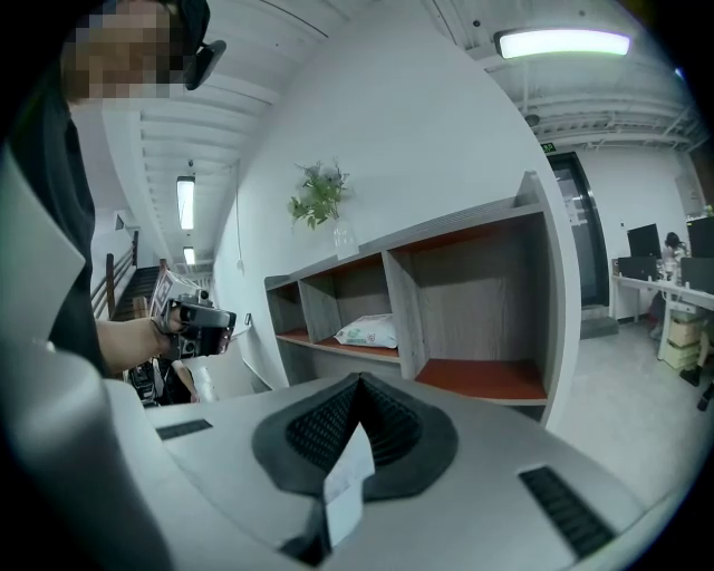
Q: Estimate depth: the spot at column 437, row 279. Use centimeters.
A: ~36.4cm.
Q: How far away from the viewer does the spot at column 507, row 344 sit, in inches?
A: ~10.9in.
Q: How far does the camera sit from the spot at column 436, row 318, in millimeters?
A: ~376mm.
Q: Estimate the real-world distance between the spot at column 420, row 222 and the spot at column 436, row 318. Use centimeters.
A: ~22.9cm.
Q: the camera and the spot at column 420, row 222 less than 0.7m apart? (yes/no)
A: Yes.
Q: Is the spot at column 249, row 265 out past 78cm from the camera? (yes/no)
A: Yes.
